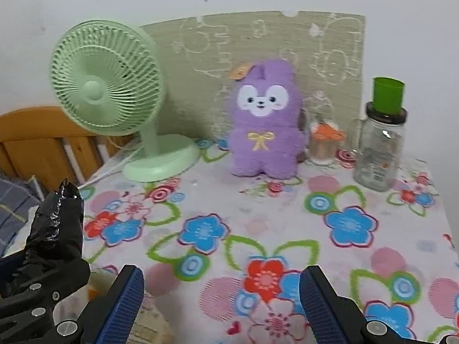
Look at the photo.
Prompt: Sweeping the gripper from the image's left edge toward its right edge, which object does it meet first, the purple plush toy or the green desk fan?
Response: The green desk fan

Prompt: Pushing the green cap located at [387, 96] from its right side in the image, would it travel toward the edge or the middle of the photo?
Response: The middle

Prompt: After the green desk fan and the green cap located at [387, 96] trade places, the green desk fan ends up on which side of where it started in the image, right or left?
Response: Right

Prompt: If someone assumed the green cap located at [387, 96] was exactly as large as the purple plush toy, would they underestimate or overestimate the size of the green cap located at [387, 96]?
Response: Overestimate

